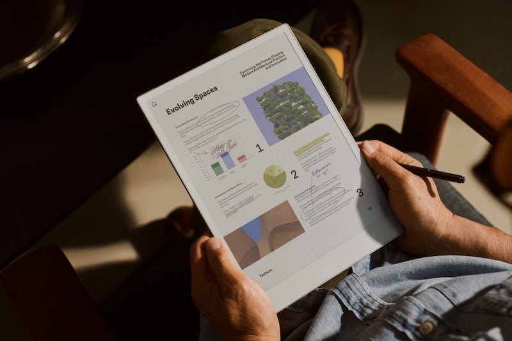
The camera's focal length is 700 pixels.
the tablet near x=272, y=164 physical width: 183 mm
the black stylus grasp width: 9 mm
the tablet near x=272, y=164 maximum length: 268 mm
depth reading for the black stylus: 779 mm
3D dist the tablet near x=272, y=164 to the black stylus near x=434, y=173: 180 mm
